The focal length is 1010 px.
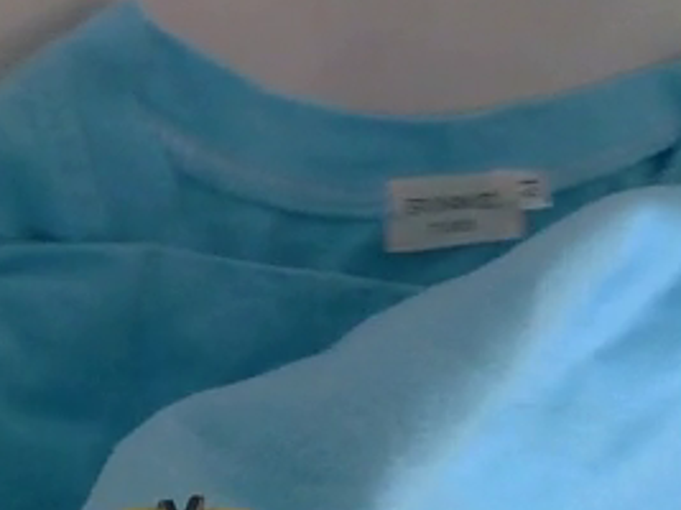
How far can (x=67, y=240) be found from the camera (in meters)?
0.177

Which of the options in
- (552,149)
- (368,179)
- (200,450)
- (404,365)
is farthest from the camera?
(552,149)

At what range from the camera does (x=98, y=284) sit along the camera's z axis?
182mm

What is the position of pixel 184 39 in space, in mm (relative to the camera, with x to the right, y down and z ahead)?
(-30, -41, 188)

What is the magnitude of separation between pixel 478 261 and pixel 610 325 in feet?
0.119

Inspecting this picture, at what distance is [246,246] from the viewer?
205 millimetres

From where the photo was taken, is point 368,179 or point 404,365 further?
point 368,179

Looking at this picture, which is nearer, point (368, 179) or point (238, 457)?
point (238, 457)

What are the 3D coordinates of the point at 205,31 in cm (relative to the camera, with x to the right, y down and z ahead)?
(-2.6, -4.3, 19.1)

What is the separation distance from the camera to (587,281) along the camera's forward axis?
0.669 ft

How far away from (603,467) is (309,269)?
0.082 meters

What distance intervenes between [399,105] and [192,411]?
0.096 metres

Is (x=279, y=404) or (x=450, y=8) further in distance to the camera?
(x=450, y=8)

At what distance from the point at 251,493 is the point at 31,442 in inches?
2.06

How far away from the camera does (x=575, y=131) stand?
264 mm

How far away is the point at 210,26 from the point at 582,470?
0.129 meters

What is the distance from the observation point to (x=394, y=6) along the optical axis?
8.68 inches

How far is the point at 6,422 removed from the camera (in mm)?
176

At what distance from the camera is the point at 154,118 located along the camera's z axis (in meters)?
0.186

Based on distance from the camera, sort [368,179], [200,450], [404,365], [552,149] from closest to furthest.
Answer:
[200,450] < [404,365] < [368,179] < [552,149]

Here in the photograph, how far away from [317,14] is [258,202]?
0.135 ft

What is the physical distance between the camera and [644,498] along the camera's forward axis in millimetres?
253

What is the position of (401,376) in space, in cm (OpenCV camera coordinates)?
(1.0, 2.0, 17.4)
